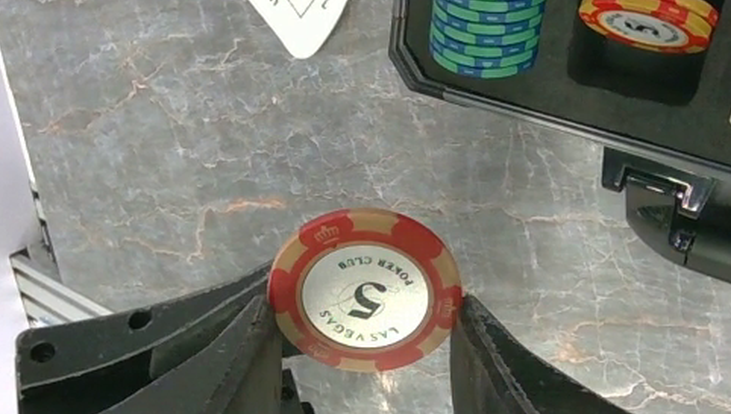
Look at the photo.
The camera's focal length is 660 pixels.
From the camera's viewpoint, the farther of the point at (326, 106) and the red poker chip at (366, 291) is the point at (326, 106).
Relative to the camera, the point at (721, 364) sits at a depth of 0.276 m.
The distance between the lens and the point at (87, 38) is 0.450 m.
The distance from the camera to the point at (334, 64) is 0.337 m.
